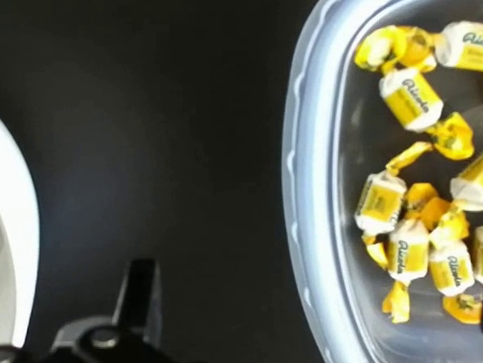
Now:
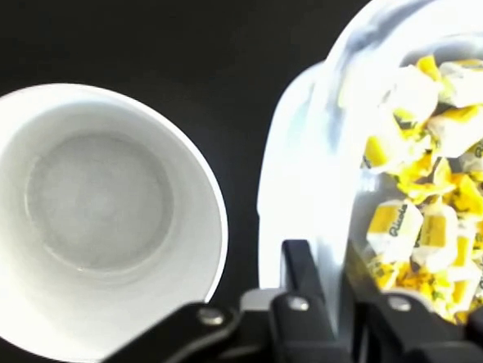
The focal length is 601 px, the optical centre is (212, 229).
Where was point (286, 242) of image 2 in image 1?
moved
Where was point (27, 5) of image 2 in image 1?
out of view
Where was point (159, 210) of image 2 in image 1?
out of view
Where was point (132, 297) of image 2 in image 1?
out of view
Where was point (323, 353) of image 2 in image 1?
on the gripper
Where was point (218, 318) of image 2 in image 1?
on the gripper
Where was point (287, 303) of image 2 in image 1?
on the gripper
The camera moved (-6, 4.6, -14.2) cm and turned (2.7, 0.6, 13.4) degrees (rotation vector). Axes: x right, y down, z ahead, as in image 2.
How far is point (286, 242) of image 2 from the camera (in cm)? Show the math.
Same point in image 1: it moved, so can't triangulate
Estimated depth ≈ 16.3 cm
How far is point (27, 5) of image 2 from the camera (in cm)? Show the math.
Same point in image 1: out of view, so can't triangulate
Estimated depth ≈ 36.5 cm
